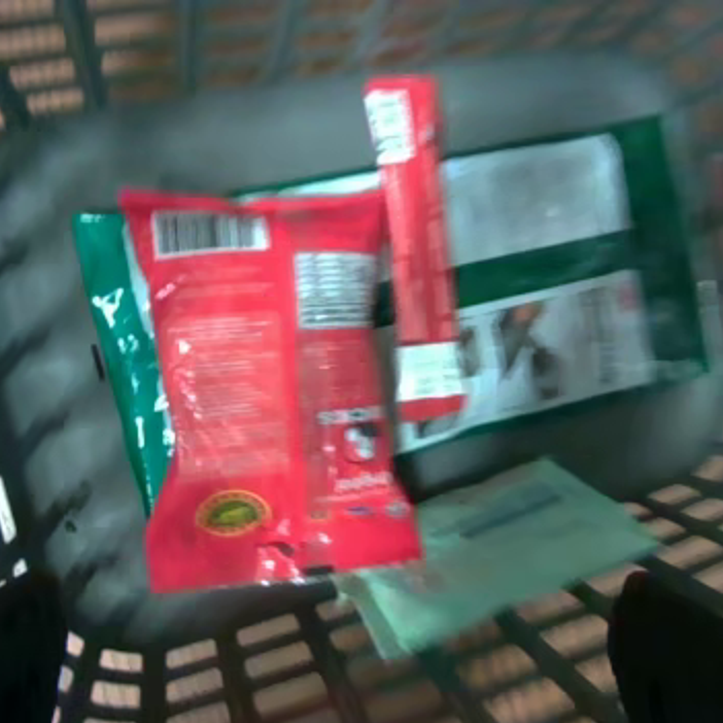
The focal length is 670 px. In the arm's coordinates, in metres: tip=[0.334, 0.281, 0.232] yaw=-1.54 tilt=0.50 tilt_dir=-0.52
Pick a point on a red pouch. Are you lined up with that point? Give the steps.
Red pouch: pixel (283, 507)
Where the gripper would land: (209, 443)
Offset right in the picture ≈ 0.029 m
Offset up in the picture ≈ -0.028 m
Picture right, in the arm's axes = (cos(yaw), sin(yaw)) = (cos(-1.54), sin(-1.54)) = (0.031, -1.000)
Picture up, in the arm's axes = (-sin(yaw), cos(yaw)) = (1.000, 0.031)
Move = offset right · picture right + offset up · picture up = 0.029 · (0.031, -1.000) + (-0.028) · (1.000, 0.031) = (-0.027, -0.030) m
New position = tip + move = (0.334, 0.281) + (-0.027, -0.030) = (0.307, 0.251) m
Length of the move = √((-0.027)² + (-0.030)²) = 0.040 m
Lined up (within 0.02 m)? 0.040 ≥ 0.02, so no
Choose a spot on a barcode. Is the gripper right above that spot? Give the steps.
Barcode: pixel (192, 233)
Where the gripper would land: (209, 443)
Offset right in the picture ≈ -0.007 m
Offset up in the picture ≈ 0.080 m
Picture right, in the arm's axes = (cos(yaw), sin(yaw)) = (cos(-1.54), sin(-1.54)) = (0.031, -1.000)
Picture up, in the arm's axes = (-sin(yaw), cos(yaw)) = (1.000, 0.031)
Move = offset right · picture right + offset up · picture up = -0.007 · (0.031, -1.000) + 0.080 · (1.000, 0.031) = (0.080, 0.009) m
New position = tip + move = (0.334, 0.281) + (0.080, 0.009) = (0.414, 0.290) m
Length of the move = √(0.080² + 0.009²) = 0.081 m
Lined up (within 0.02 m)? 0.081 ≥ 0.02, so no
